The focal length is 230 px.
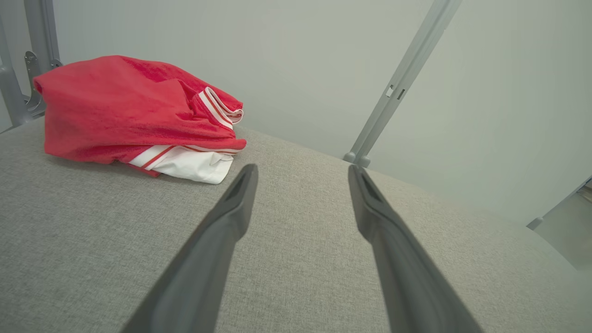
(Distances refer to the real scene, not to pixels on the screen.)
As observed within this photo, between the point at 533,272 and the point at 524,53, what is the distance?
23.41 inches

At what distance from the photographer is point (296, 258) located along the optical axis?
0.238 metres

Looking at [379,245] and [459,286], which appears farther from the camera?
[459,286]

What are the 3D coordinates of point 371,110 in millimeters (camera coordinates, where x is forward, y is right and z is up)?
(689, 233, 149)

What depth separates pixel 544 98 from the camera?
67.1 centimetres

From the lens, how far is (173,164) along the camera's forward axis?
244mm

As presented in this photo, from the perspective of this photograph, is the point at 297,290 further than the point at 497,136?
No

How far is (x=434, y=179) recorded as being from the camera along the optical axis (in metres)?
0.836

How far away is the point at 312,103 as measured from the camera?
0.672m

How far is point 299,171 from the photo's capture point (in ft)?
1.199

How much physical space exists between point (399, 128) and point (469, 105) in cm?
22.2

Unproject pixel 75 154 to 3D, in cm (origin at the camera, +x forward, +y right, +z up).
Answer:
(21.7, -22.1, 0.5)

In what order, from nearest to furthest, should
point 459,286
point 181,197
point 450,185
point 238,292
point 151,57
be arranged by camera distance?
point 238,292
point 181,197
point 459,286
point 151,57
point 450,185

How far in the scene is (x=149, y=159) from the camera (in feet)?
0.776

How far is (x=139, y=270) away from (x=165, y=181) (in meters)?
0.103

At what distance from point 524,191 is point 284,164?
1.082 metres

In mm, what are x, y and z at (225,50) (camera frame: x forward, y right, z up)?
(587, -184, 287)

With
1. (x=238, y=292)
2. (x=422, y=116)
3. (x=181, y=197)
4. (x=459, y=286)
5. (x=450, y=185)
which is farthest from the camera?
(x=450, y=185)

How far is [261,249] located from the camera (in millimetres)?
230

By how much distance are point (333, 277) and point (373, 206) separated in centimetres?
19.0

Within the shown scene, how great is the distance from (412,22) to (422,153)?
418mm

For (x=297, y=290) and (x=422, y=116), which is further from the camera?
(x=422, y=116)

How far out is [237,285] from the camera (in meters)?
0.196
